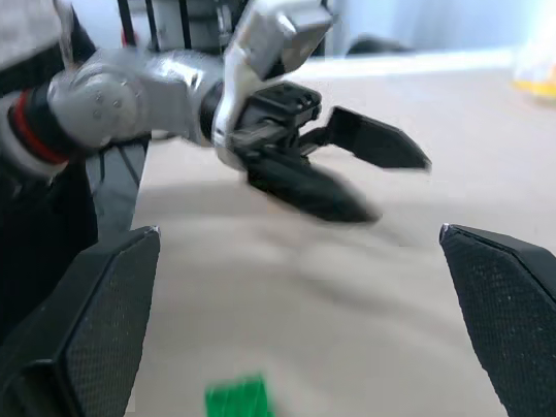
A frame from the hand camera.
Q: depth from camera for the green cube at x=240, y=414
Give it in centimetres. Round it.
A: approx. 18 cm
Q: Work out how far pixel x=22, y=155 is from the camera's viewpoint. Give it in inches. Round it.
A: approx. 12 in
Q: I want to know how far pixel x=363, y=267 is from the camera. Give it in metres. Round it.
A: approx. 0.30 m
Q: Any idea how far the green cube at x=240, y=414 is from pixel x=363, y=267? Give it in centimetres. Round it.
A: approx. 15 cm
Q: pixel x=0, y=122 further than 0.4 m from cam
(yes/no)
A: no
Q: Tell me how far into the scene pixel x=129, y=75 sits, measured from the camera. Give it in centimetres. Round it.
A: approx. 27 cm
